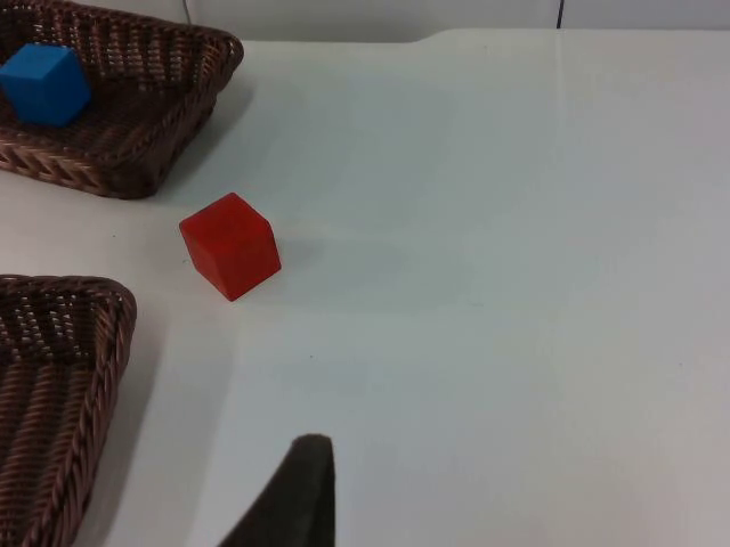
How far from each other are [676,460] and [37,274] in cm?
46.6

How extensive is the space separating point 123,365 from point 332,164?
0.272 metres

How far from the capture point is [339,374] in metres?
0.461

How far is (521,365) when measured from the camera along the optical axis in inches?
17.94

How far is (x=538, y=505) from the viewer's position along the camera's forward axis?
1.292ft

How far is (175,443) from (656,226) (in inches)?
14.93

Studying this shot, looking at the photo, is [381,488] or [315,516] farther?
[381,488]

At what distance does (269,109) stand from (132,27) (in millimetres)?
144

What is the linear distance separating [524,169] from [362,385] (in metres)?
0.249

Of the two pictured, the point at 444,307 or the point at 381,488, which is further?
the point at 444,307

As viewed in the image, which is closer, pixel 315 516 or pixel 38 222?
pixel 315 516

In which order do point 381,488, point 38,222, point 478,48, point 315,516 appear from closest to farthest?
point 315,516, point 381,488, point 38,222, point 478,48

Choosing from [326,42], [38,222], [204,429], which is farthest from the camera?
[326,42]

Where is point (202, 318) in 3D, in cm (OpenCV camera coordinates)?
(-11.6, 1.8, 50.0)

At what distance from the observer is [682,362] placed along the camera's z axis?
0.449 m

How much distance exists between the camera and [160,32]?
0.641 m

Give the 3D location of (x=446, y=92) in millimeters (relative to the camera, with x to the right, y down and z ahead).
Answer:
(78, -190, 660)

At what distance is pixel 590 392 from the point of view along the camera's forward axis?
0.439m

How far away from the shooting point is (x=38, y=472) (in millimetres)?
414

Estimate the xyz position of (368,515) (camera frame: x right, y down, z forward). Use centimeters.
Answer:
(0.3, 12.7, 39.7)

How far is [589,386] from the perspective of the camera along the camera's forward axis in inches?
17.38

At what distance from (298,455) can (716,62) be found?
69.8cm

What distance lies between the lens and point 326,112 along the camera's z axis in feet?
2.145
